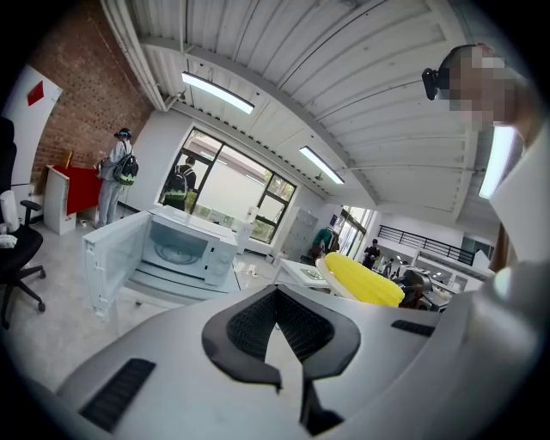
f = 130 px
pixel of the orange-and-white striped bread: can't see any orange-and-white striped bread
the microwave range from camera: 0.70 metres
